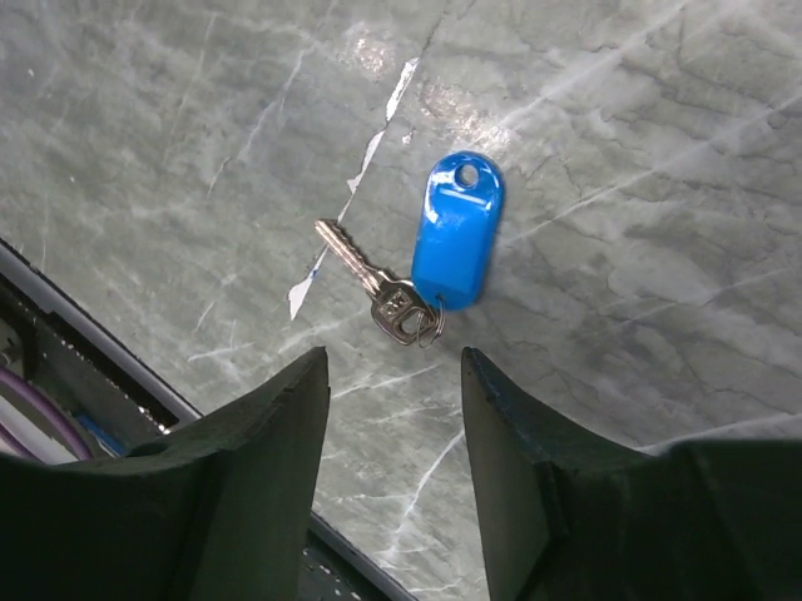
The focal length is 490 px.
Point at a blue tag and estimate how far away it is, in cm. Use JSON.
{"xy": [464, 200], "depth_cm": 13.6}
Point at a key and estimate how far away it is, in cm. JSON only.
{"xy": [405, 318], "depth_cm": 16.7}
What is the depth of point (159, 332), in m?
0.245
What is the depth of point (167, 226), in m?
0.206
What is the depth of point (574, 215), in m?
0.130
